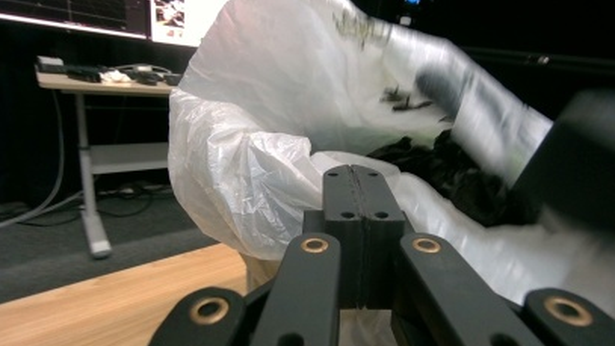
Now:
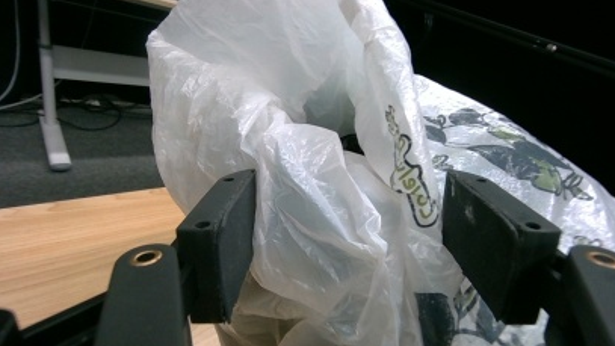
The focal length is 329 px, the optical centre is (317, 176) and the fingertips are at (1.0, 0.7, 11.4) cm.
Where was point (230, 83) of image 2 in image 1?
[222, 112]
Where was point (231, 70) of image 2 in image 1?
[227, 104]
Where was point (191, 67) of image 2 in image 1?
[194, 104]
